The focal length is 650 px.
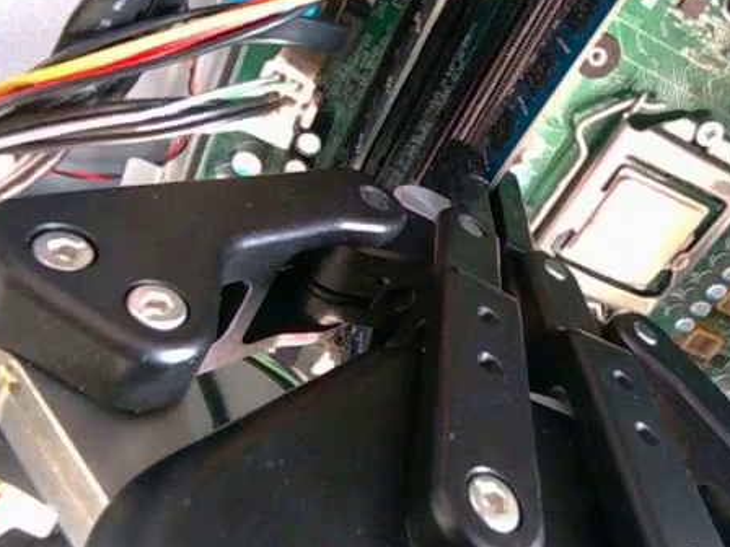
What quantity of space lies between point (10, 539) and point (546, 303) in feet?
0.555

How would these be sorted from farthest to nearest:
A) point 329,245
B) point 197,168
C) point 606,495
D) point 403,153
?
point 197,168 > point 403,153 > point 329,245 > point 606,495

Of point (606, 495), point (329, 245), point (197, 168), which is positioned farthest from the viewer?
point (197, 168)

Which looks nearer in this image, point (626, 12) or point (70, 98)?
point (70, 98)

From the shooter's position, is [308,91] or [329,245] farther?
[308,91]

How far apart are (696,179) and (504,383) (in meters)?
0.123

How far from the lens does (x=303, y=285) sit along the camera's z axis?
11.4 centimetres

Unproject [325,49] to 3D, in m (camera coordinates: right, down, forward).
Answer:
(-0.008, -0.047, 0.134)

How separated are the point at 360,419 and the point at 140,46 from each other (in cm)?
8.0

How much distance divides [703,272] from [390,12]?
4.77 inches

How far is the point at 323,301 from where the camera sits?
0.373 feet

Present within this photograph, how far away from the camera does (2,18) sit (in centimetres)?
18.4

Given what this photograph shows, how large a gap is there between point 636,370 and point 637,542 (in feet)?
0.105

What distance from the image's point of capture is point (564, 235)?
0.185 m

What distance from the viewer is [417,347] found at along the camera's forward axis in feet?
0.299

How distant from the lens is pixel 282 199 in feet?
0.337

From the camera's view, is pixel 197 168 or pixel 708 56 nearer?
pixel 708 56

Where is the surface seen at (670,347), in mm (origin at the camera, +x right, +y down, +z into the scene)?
(56, 14, 114)

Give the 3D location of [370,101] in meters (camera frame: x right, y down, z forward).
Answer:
(0.002, -0.044, 0.162)

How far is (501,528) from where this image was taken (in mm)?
63

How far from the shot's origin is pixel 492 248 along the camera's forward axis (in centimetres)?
11.9

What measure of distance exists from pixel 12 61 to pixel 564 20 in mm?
155

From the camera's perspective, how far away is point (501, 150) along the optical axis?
15.8 centimetres
